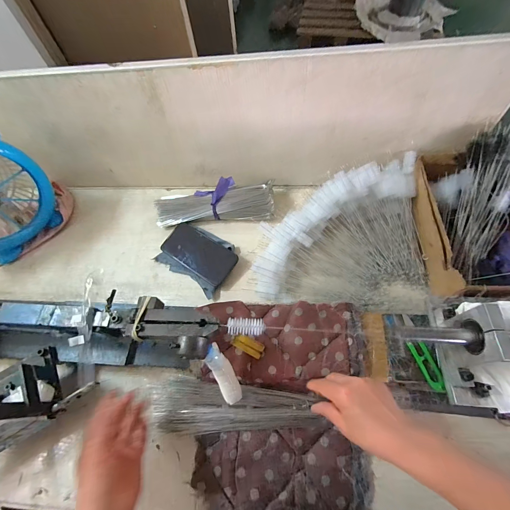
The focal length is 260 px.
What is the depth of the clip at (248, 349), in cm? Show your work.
Endpoints: (232, 337), (263, 354)
Real size ~ 5.3 cm
Apparent size = sqrt((263 - 232)**2 + (354 - 337)**2) = 35 px
Distance from the camera = focal length * real size / apparent size = 260 * 5.3 / 35 = 39.4 cm
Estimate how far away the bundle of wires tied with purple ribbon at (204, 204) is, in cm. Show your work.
Endpoints: (155, 208), (274, 199)
Real size ~ 25.8 cm
Apparent size = sqrt((274 - 155)**2 + (208 - 199)**2) = 119 px
Distance from the camera = focal length * real size / apparent size = 260 * 25.8 / 119 = 56.4 cm
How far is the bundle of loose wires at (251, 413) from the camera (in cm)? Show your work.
Endpoints: (146, 399), (323, 421)
Real size ~ 28.2 cm
Apparent size = sqrt((323 - 146)**2 + (421 - 399)**2) = 178 px
Distance from the camera = focal length * real size / apparent size = 260 * 28.2 / 178 = 41.2 cm
